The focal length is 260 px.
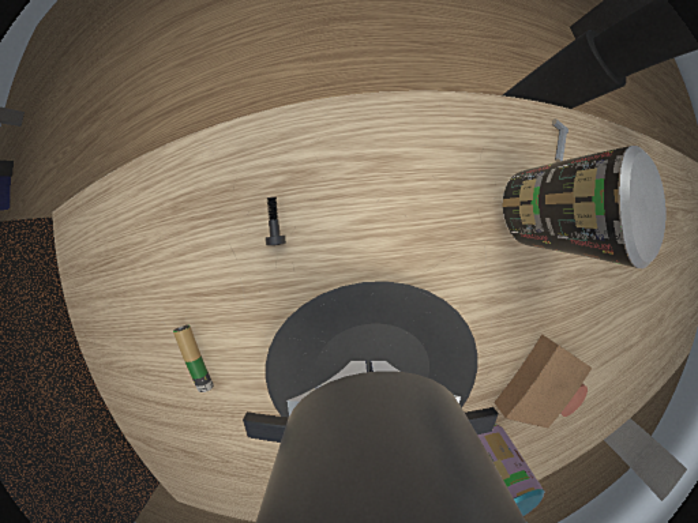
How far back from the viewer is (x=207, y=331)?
203 mm

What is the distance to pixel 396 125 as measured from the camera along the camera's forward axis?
176mm

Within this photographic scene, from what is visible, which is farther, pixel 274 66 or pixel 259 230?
pixel 274 66

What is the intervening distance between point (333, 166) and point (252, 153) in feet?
0.21

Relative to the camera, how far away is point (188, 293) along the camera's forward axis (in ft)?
0.65

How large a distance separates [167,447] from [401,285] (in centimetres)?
40.2

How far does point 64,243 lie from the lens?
19.2cm

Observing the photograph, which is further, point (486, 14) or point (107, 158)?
point (107, 158)

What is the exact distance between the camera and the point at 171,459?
0.24 m

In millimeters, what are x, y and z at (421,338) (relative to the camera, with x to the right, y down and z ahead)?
(59, 62, 196)

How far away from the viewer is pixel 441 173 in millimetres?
181

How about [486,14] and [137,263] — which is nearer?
[137,263]

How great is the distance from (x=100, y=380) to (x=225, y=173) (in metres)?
0.37

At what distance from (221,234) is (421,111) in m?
0.19

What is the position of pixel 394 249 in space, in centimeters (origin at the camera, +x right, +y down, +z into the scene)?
(3.4, -0.9, 19.0)

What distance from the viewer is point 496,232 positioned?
0.614 ft

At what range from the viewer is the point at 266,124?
17.6 cm
